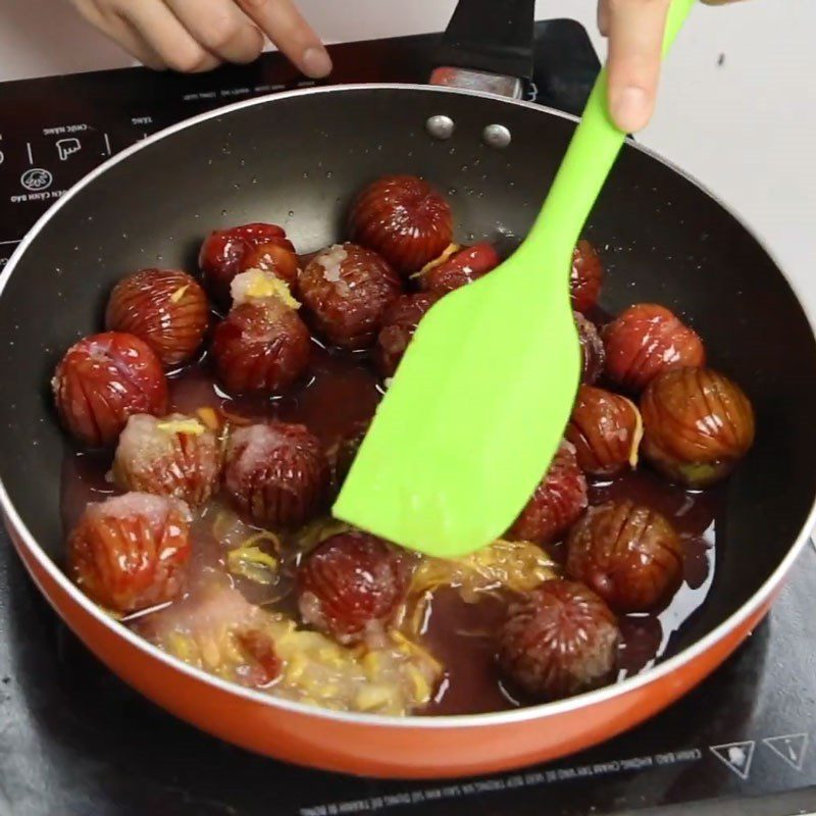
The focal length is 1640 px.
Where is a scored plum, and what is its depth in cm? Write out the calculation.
Location: (132, 551)
Edge pixels: (78, 584), (190, 514)
Size in pixels = √((190 - 78)² + (584 - 514)²) = 132 px
Physical size ≈ 4.1 cm
Depth = focal length · physical size / size in pixels = 1640 · 4.1 / 132 = 50.9 cm
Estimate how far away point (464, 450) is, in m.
0.496
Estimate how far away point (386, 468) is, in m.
0.493
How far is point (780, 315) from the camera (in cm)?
57.6
